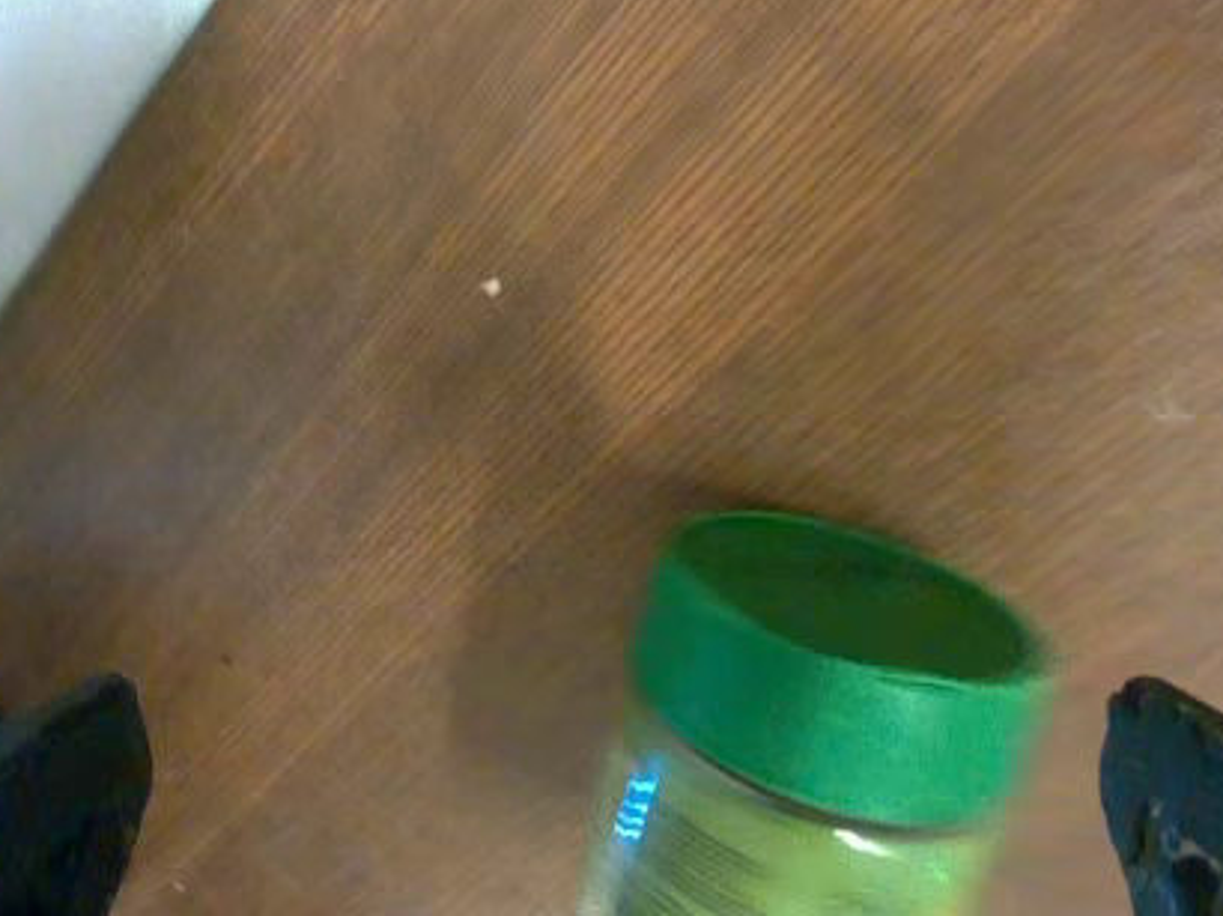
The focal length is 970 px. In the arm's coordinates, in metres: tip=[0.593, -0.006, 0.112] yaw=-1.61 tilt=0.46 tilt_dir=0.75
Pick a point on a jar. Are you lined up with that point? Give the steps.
Jar: pixel (842, 663)
Going straight down, the gripper lands at: (799, 489)
Offset right in the image ≈ 0.015 m
Offset up in the image ≈ -0.017 m
Image right, in the arm's axes = (cos(yaw), sin(yaw)) = (cos(-1.61), sin(-1.61)) = (-0.039, -0.999)
Image up, in the arm's axes = (-sin(yaw), cos(yaw)) = (0.999, -0.039)
Move = offset right × image right + offset up × image up = 0.015 × (-0.039, -0.999) + (-0.017) × (0.999, -0.039) = (-0.018, -0.014) m
New position = tip + move = (0.593, -0.006) + (-0.018, -0.014) = (0.575, -0.020) m
Distance to move = √((-0.018)² + (-0.014)²) = 0.023 m
Lined up (within 0.02 m)? 0.023 ≥ 0.02, so no
